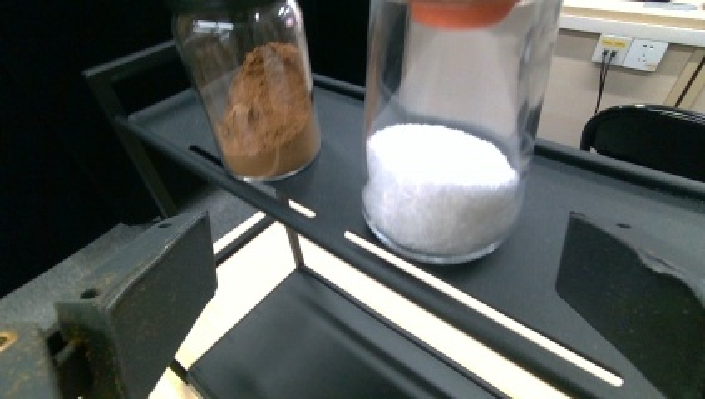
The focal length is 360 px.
Work out whether pixel (596, 175) or pixel (433, 348) is the more distant one. Answer in JSON. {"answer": "pixel (433, 348)"}
Let me know the depth of pixel (163, 308). (Unit: centimeters) Answer in JSON. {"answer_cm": 7.1}
Which of these is closer to the viewer: pixel (44, 226) or pixel (581, 236)? Answer in JSON. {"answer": "pixel (581, 236)"}
i need the depth for pixel (501, 130)
(Unit: centimeters) Answer in JSON. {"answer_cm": 11.9}
the depth at pixel (589, 59), in centimeters? Answer in JSON. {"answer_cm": 124.5}
